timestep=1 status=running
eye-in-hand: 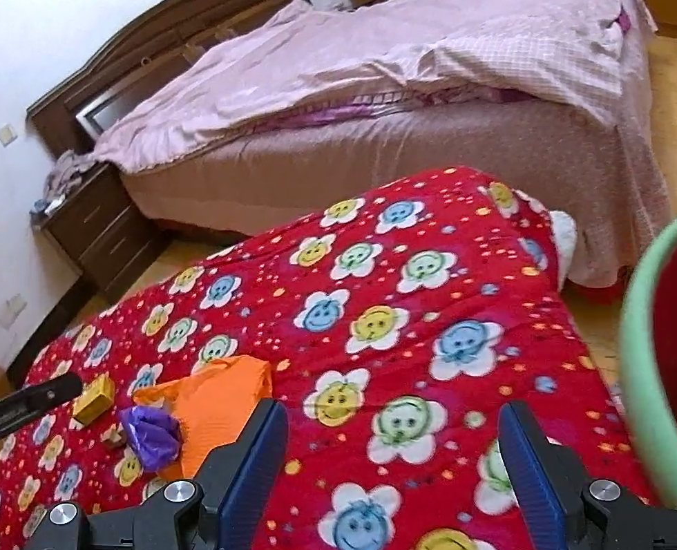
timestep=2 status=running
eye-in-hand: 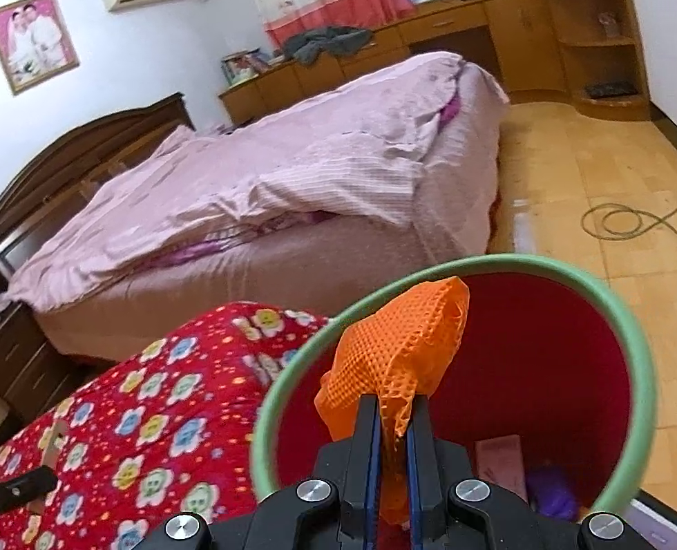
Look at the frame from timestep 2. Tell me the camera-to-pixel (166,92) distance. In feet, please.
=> 9.7
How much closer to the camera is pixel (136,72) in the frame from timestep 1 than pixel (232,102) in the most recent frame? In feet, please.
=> 5.2
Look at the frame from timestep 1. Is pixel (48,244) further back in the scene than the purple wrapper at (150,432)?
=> yes
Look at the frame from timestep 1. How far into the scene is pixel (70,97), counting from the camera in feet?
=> 5.6
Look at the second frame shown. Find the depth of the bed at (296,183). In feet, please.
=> 2.7
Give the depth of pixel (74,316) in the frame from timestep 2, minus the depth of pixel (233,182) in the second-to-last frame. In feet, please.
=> 0.7
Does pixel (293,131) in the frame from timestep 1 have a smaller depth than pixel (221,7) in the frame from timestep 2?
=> yes
